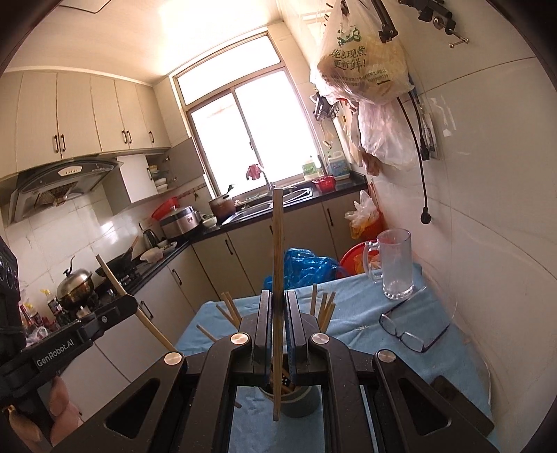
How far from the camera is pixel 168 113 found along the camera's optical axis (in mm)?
1784

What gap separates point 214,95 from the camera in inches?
68.95

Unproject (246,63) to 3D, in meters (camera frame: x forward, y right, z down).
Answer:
(1.593, -0.278, -1.778)

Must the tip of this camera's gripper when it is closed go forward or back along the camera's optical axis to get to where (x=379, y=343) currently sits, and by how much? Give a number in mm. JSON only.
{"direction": "forward", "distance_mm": 219}

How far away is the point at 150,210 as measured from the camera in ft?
6.373

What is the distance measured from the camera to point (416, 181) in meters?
0.573

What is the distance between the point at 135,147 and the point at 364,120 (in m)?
1.742

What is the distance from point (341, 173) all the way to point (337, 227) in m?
0.543

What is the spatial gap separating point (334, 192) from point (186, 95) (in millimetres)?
1889

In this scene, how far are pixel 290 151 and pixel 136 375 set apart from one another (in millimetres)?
2110

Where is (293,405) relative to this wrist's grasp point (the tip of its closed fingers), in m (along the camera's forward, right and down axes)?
(0.114, 0.027, 0.203)

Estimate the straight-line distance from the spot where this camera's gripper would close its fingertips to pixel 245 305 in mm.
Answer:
545

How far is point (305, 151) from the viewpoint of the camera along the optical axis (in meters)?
1.866

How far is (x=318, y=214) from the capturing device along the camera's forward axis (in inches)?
56.66

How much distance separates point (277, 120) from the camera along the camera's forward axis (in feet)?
5.905

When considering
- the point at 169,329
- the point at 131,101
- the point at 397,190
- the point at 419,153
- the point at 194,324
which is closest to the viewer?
the point at 419,153

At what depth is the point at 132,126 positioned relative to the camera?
4.471ft

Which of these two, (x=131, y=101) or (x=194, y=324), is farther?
(x=131, y=101)

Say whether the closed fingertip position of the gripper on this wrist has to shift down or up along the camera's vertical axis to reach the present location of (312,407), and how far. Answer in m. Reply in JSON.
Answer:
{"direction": "down", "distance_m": 0.232}

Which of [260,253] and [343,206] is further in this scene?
[260,253]

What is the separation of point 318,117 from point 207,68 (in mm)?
1350

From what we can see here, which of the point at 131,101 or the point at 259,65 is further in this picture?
the point at 259,65

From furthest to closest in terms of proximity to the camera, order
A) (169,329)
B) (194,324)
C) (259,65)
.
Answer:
(259,65) > (169,329) > (194,324)

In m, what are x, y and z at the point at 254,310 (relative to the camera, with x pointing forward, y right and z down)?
(0.603, -0.060, 0.203)

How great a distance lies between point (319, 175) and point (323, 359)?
6.373 feet

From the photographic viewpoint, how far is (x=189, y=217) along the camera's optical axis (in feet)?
5.505

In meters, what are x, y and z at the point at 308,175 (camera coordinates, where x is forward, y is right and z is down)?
(1.881, 0.307, -0.601)
